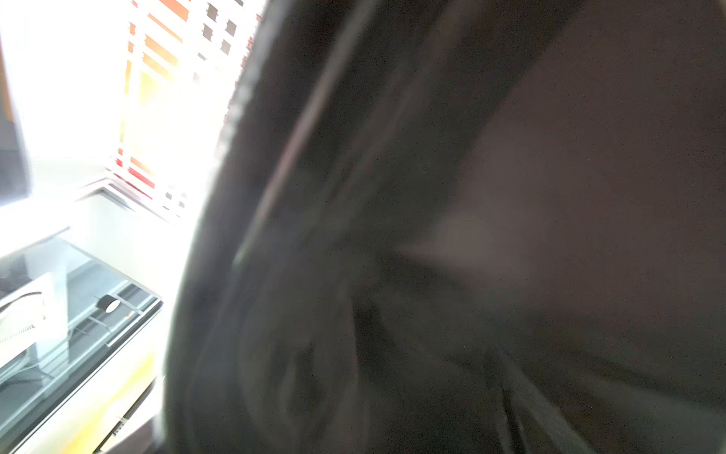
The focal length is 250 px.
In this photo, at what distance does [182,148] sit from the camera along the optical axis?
0.56 m

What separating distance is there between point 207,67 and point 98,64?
0.767ft

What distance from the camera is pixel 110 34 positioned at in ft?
1.55

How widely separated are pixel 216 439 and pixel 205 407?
22mm

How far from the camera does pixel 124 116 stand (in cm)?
54.8

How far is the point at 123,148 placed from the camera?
59.0 centimetres

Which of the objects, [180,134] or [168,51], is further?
[180,134]

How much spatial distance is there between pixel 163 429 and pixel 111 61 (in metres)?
0.70

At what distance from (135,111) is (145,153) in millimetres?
86

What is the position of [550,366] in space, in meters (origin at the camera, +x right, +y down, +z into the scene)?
(0.154, 0.109, 0.208)

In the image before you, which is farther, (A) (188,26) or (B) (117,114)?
(B) (117,114)

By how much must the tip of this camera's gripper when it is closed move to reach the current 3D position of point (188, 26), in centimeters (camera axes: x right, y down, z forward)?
(-30.5, -37.4, 35.0)

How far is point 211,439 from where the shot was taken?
0.09 m

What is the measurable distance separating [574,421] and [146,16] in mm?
698

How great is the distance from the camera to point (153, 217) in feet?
2.16

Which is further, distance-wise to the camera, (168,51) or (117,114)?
(117,114)

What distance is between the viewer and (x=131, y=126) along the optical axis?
558 mm

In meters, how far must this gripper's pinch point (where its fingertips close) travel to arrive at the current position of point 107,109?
0.77

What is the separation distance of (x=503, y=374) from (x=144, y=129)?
0.75 metres

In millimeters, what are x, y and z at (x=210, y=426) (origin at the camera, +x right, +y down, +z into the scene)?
(-47, 58, 78)

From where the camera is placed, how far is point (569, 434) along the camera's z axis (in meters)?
0.07

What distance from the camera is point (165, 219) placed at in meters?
0.67

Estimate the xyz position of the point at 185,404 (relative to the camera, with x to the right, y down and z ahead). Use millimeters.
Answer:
(-62, 59, 89)
